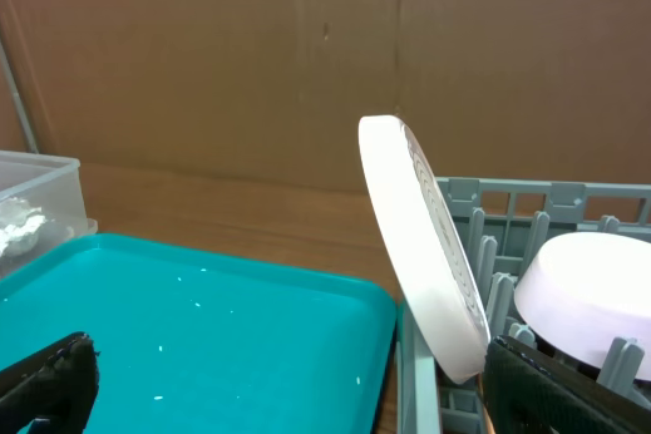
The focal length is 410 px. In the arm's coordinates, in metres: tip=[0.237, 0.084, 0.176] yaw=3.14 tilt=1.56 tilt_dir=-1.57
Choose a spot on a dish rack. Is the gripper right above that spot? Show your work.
Dish rack: pixel (438, 415)
Going straight down, the gripper lands: below the image
Gap right in the image ≈ 0.059 m
Gap up in the image ≈ 0.046 m
Image right, in the arm's axes = (cos(yaw), sin(yaw)) = (cos(3.14), sin(3.14)) = (-1.000, 0.002)
Image up, in the arm's axes = (-sin(yaw), cos(yaw)) = (-0.002, -1.000)
Move = gap right × image right + gap up × image up = 0.059 × (-1.000, 0.002) + 0.046 × (-0.002, -1.000) = (-0.059, -0.046) m
Target = tip + move = (0.237, 0.084) + (-0.059, -0.046) = (0.178, 0.038) m
Length of the move = √((-0.059)² + (-0.046)²) = 0.075 m
Lined up (within 0.02 m)? 0.075 ≥ 0.02, so no
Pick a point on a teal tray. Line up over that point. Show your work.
Teal tray: pixel (243, 341)
Going straight down, the gripper lands: below the image
Gap right in the image ≈ -0.049 m
Gap up in the image ≈ 0.203 m
Image right, in the arm's axes = (cos(yaw), sin(yaw)) = (cos(3.14), sin(3.14)) = (-1.000, 0.002)
Image up, in the arm's axes = (-sin(yaw), cos(yaw)) = (-0.002, -1.000)
Move = gap right × image right + gap up × image up = -0.049 × (-1.000, 0.002) + 0.203 × (-0.002, -1.000) = (0.049, -0.203) m
Target = tip + move = (0.237, 0.084) + (0.049, -0.203) = (0.286, -0.119) m
Length of the move = √(0.049² + (-0.203)²) = 0.209 m
Lined up before the move (within 0.02 m)? 0.209 ≥ 0.02, so no
